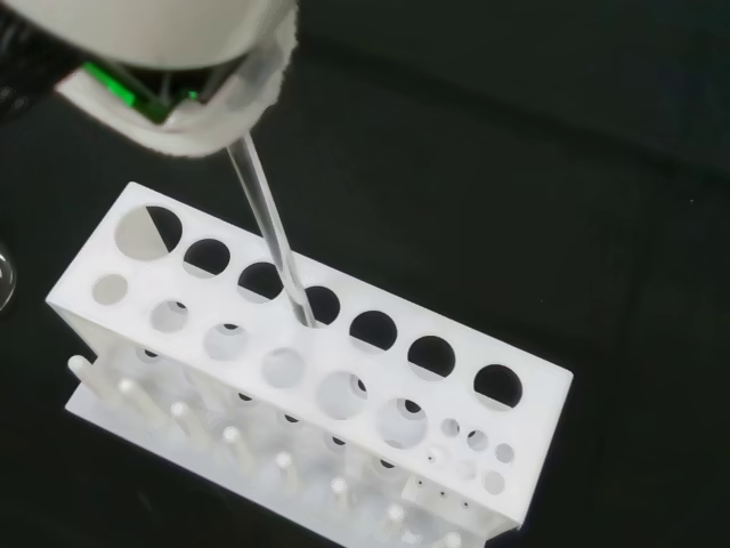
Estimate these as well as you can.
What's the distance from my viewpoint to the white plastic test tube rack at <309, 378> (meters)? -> Around 0.308 m.
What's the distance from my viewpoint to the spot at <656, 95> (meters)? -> Around 0.493 m.
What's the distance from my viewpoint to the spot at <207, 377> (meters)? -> Around 0.312 m.
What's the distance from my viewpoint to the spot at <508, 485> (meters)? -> Around 0.292 m.
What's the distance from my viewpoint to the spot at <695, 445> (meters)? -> Around 0.392 m.
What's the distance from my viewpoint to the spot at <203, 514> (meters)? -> Around 0.366 m.
